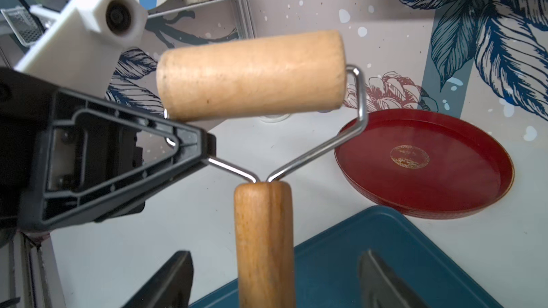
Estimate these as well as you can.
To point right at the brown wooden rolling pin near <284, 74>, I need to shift 0.3 centimeters to the right and 6.3 centimeters up.
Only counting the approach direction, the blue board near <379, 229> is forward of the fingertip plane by 19.5 centimeters.
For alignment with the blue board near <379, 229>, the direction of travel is right.
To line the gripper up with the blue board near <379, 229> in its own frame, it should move 16.1 centimeters to the right and 19.9 centimeters down.
